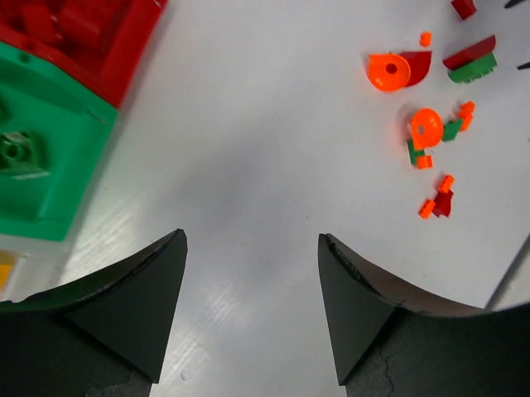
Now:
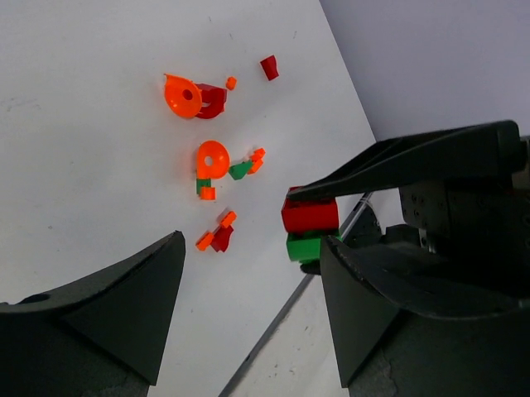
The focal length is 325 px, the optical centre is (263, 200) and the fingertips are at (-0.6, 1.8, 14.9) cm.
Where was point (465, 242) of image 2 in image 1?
out of view
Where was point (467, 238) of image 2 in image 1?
out of view
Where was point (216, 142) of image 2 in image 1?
[428, 110]
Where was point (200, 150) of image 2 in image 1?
[412, 122]
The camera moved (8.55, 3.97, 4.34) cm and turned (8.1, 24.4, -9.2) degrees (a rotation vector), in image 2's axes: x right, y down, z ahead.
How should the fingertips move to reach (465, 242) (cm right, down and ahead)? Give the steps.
Match in image 1: out of view, so can't triangulate
Depth ≈ 17.2 cm
Right of the camera = (x - centre x) × depth / focal length = (465 - 263) × 17.2 / 325 = 10.7 cm
Down from the camera = (y - centre y) × depth / focal length = (242 - 200) × 17.2 / 325 = 2.2 cm
Offset = (right, down, depth) - fingertips = (10.7, 2.2, 17.2) - (-0.6, 1.8, 14.9) = (11.3, 0.4, 2.3) cm
If I closed now, would that point be between the fingertips? no
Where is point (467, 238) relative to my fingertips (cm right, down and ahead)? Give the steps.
Match in image 1: out of view, so can't triangulate
Depth ≈ 17.1 cm
Right of the camera = (x - centre x) × depth / focal length = (467 - 263) × 17.1 / 325 = 10.7 cm
Down from the camera = (y - centre y) × depth / focal length = (238 - 200) × 17.1 / 325 = 2.0 cm
Offset = (right, down, depth) - fingertips = (10.7, 2.0, 17.1) - (-0.6, 1.8, 14.9) = (11.3, 0.2, 2.2) cm
If I closed now, would that point be between the fingertips? no
